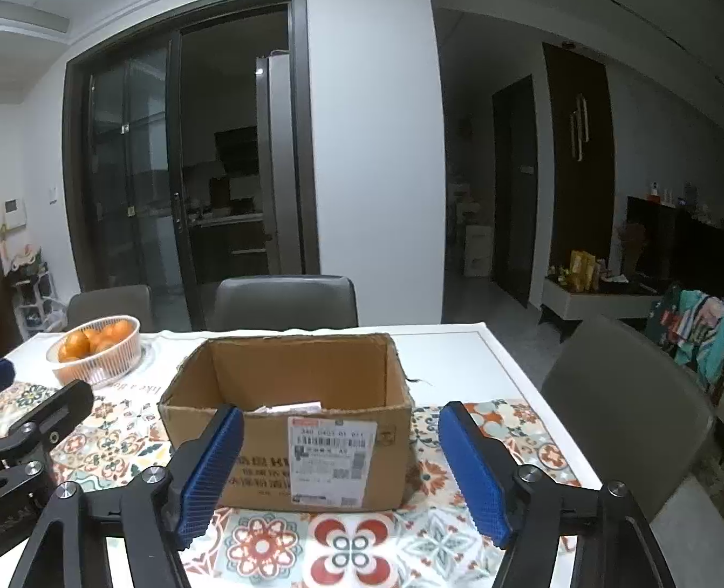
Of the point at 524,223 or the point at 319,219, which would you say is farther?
the point at 524,223

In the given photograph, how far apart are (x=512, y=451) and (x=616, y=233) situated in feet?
8.96

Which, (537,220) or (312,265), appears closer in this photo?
(312,265)

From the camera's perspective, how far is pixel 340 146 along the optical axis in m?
1.35

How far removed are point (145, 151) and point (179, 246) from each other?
59.6cm

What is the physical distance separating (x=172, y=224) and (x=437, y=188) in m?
1.35

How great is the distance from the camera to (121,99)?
1290mm

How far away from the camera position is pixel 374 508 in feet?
0.97

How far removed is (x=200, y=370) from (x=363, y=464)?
218 mm

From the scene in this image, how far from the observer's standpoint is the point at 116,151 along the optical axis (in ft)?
4.57

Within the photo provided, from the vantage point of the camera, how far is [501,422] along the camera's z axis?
0.43m

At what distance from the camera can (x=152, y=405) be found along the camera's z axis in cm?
46.7

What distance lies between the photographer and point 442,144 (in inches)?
53.43

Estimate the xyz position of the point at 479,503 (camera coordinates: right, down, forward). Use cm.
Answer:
(3.6, 6.0, 7.9)

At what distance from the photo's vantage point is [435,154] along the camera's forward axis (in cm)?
137.1

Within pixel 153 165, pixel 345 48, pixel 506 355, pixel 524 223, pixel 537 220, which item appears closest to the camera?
pixel 506 355

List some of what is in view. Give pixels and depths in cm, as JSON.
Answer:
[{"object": "desk", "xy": [448, 350], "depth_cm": 63.9}]

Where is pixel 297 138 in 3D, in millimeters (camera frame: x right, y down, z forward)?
(-276, -701, 1356)
